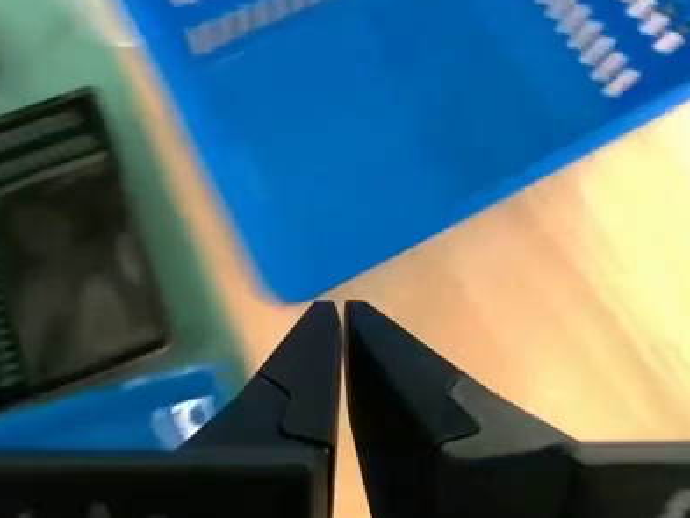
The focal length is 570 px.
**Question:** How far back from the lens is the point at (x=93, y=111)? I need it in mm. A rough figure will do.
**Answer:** About 313 millimetres

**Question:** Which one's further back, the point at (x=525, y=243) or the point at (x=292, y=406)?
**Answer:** The point at (x=525, y=243)

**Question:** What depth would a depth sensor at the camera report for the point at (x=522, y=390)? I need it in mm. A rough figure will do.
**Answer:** About 333 millimetres

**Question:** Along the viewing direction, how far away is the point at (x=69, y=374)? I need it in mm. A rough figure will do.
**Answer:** About 314 millimetres

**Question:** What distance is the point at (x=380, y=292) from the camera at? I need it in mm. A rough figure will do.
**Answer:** About 340 millimetres

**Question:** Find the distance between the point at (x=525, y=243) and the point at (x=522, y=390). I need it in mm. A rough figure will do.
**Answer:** About 87 millimetres

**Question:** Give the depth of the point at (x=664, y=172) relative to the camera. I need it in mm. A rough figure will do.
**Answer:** About 361 millimetres

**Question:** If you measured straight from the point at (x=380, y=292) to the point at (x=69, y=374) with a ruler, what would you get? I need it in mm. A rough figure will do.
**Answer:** About 186 millimetres

